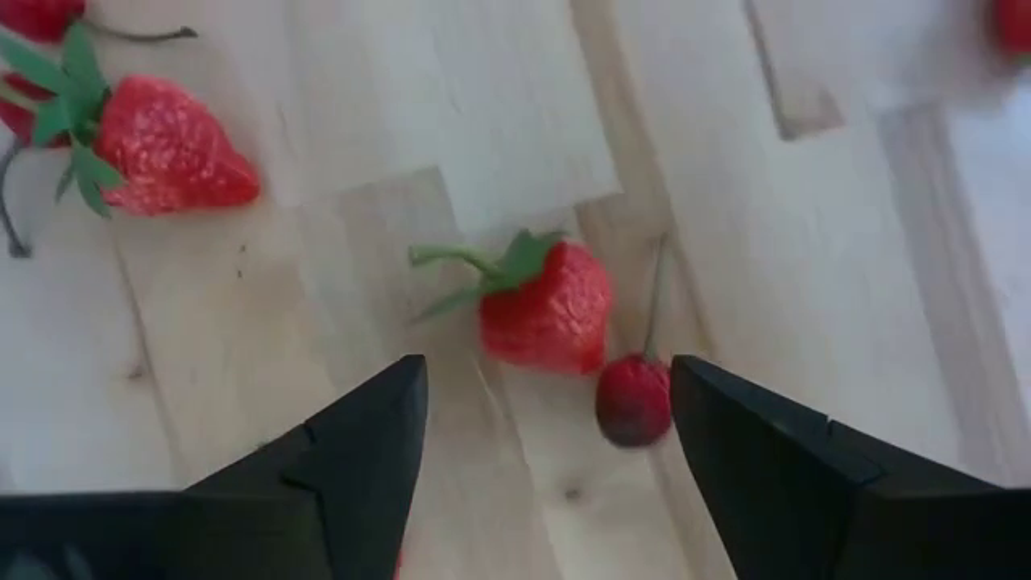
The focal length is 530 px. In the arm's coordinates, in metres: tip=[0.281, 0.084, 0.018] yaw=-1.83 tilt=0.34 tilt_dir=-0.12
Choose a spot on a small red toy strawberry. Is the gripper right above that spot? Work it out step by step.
Small red toy strawberry: at (542, 292)
Spot straight below the gripper: (561, 372)
Error right in the image ≈ -0.005 m
Error up in the image ≈ 0.017 m
Image right, in the arm's axes = (cos(yaw), sin(yaw)) = (cos(-1.83), sin(-1.83)) = (-0.256, -0.967)
Image up, in the arm's axes = (-sin(yaw), cos(yaw)) = (0.967, -0.256)
Move = error right · image right + error up · image up = -0.005 · (-0.256, -0.967) + 0.017 · (0.967, -0.256) = (0.018, 0.000) m
New position = tip + move = (0.281, 0.084) + (0.018, 0.000) = (0.299, 0.084) m
Length of the move = √(0.018² + 0.000²) = 0.018 m
Lined up (within 0.02 m)? 0.018 < 0.02, so yes
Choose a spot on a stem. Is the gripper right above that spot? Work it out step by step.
Stem: at (661, 263)
Spot straight below the gripper: (561, 372)
Error right in the image ≈ 0.027 m
Error up in the image ≈ 0.025 m
Image right, in the arm's axes = (cos(yaw), sin(yaw)) = (cos(-1.83), sin(-1.83)) = (-0.256, -0.967)
Image up, in the arm's axes = (-sin(yaw), cos(yaw)) = (0.967, -0.256)
Move = error right · image right + error up · image up = 0.027 · (-0.256, -0.967) + 0.025 · (0.967, -0.256) = (0.017, -0.033) m
New position = tip + move = (0.281, 0.084) + (0.017, -0.033) = (0.298, 0.051) m
Length of the move = √(0.017² + (-0.033)²) = 0.037 m
Lined up (within 0.02 m)? 0.037 ≥ 0.02, so no
